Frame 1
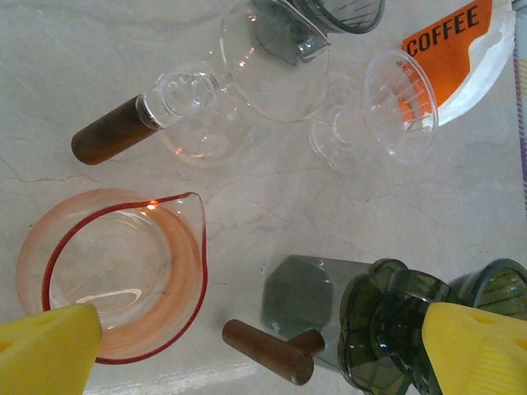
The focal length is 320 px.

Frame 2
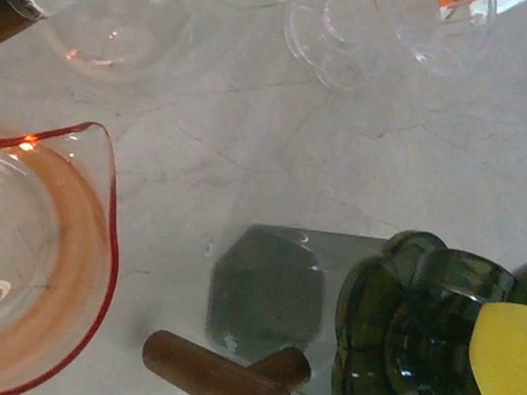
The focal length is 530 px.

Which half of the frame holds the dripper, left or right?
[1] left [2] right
2
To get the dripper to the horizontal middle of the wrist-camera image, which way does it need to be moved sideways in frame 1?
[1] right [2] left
2
